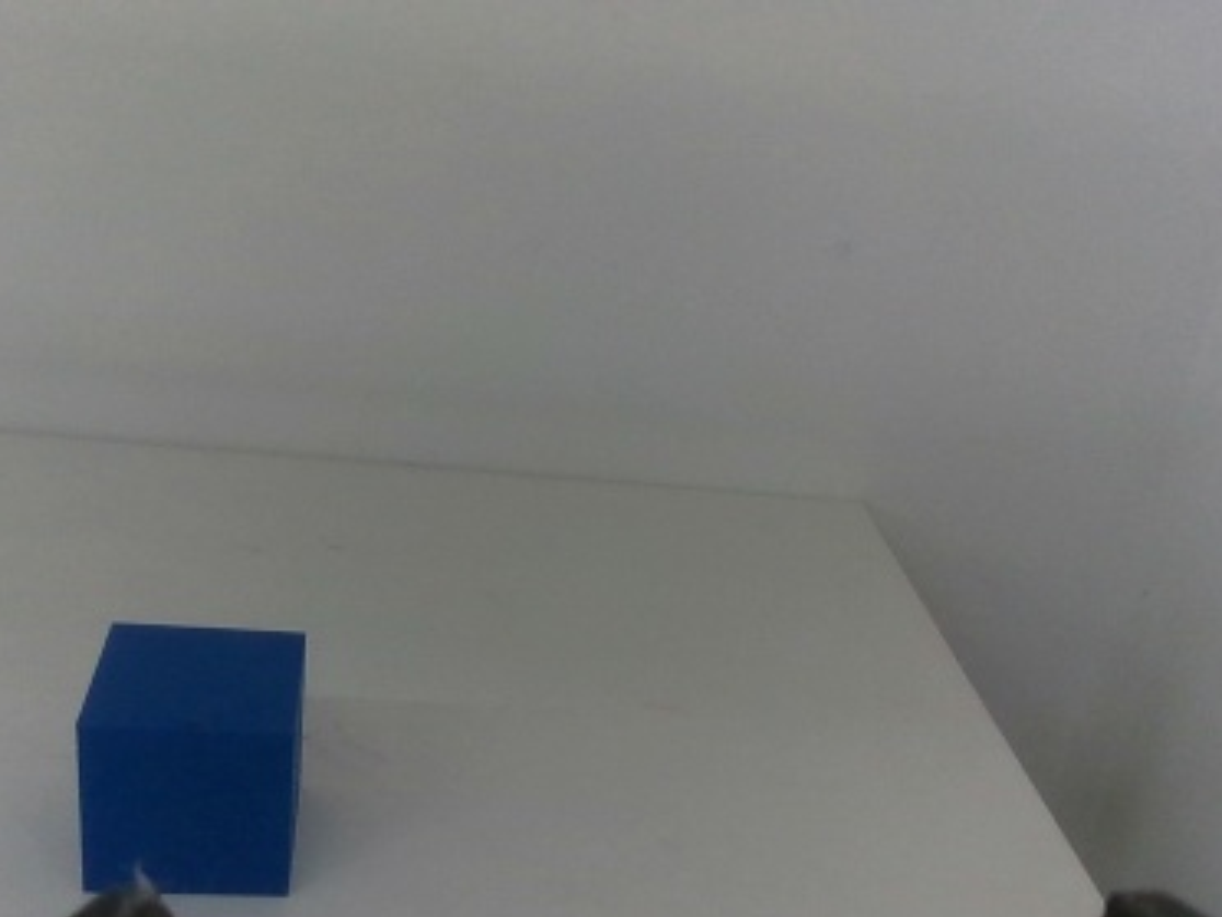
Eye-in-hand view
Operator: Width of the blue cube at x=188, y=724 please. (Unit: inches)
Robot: 2.0in
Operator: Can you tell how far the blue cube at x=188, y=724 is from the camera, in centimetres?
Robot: 36.2cm
